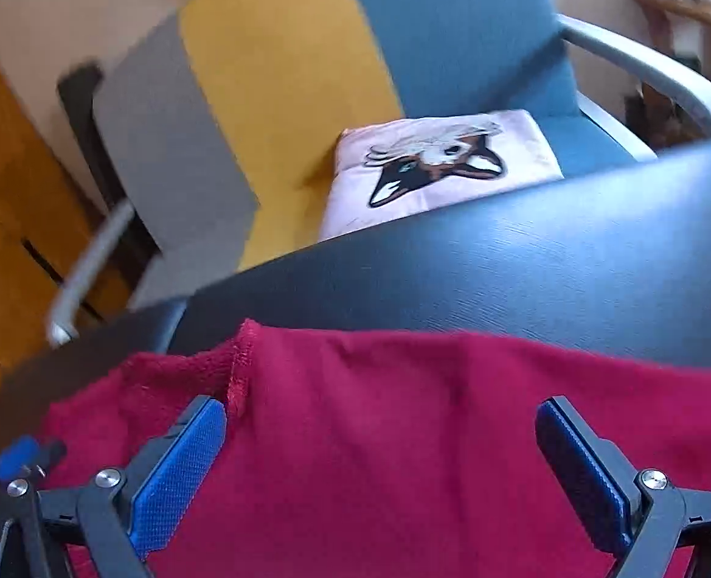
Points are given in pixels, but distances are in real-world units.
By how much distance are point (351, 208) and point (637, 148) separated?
1.732ft

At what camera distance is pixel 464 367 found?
0.168m

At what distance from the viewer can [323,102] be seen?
683 millimetres

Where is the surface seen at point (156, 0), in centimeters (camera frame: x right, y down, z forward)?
(-57.1, -79.2, 69.7)

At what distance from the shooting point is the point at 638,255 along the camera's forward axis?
17.9 cm

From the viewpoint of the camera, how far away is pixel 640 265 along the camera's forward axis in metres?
0.174

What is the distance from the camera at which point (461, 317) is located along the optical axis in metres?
0.210

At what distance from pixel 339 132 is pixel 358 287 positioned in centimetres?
56.1

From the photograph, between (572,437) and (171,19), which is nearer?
(572,437)

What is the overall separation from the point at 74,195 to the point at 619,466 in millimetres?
1627

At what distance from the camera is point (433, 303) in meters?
0.224

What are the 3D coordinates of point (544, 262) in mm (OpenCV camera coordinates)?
(115, -16, 207)

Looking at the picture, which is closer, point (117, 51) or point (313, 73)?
point (313, 73)

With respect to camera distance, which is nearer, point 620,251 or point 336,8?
point 620,251

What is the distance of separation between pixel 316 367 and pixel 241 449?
0.209 ft

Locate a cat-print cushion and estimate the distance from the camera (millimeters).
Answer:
(442, 171), 519 millimeters

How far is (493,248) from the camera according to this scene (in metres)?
0.231

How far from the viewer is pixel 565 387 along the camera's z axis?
0.475ft
